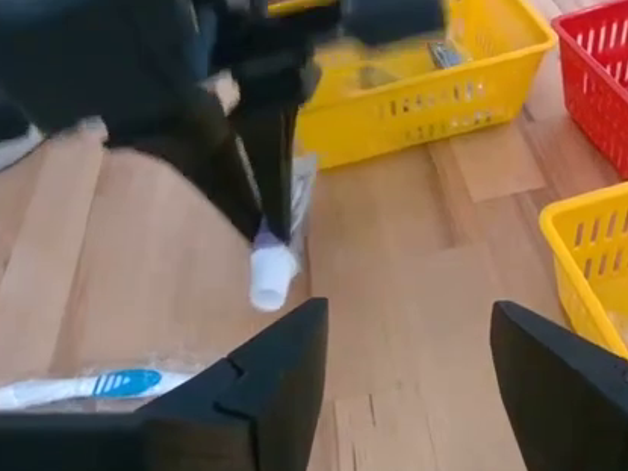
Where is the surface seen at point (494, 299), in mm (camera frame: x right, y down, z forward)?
(86, 30, 226)

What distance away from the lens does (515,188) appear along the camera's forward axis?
26.0 cm

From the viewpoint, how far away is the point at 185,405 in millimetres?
63

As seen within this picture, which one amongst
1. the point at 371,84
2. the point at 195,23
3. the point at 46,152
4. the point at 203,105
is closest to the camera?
the point at 195,23

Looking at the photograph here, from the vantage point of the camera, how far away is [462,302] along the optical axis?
22.9cm

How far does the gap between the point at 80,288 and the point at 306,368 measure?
24.5 cm

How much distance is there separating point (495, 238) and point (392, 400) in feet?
0.319

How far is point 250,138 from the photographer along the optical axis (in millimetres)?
191

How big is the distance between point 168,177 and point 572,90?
0.822ft

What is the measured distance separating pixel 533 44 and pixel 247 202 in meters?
0.176

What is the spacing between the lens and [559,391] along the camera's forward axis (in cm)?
7.1

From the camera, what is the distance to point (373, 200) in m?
0.279

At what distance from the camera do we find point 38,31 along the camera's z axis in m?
0.117

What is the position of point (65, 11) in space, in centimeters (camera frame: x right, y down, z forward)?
(-5.4, -4.9, 11.4)

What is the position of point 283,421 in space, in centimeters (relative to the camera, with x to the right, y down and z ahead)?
(-0.4, 2.7, 7.2)

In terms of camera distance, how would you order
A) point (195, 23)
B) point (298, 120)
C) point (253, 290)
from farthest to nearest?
1. point (298, 120)
2. point (253, 290)
3. point (195, 23)

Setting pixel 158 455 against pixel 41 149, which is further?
pixel 41 149

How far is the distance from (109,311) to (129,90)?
17.7 cm

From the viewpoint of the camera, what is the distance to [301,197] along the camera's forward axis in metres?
0.262

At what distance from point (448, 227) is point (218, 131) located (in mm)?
128

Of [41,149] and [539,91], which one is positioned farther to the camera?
[41,149]

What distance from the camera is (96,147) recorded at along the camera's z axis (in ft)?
1.206
